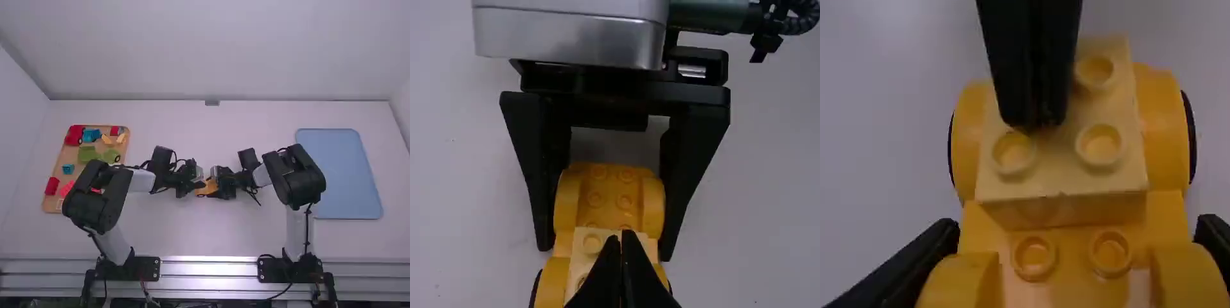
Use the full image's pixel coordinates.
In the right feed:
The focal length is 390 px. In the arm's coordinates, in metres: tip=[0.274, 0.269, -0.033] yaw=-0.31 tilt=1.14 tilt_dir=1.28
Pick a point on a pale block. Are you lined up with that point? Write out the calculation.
Pale block: at (1058, 171)
Where the gripper would land if lowered straight down: (1081, 240)
Gap right in the image ≈ -0.003 m
Gap up in the image ≈ 0.002 m
Image right, in the arm's axes = (cos(yaw), sin(yaw)) = (cos(-0.31), sin(-0.31)) = (0.952, -0.305)
Image up, in the arm's axes = (-sin(yaw), cos(yaw)) = (0.305, 0.952)
Move = gap right * image right + gap up * image up = -0.003 * (0.952, -0.305) + 0.002 * (0.305, 0.952) = (-0.002, 0.003) m
New position = tip + move = (0.274, 0.269) + (-0.002, 0.003) = (0.272, 0.272) m
Length of the move = sqrt((-0.002)^2 + 0.003^2) = 0.004 m
Lined up (within 0.02 m)? 0.004 < 0.02, so yes
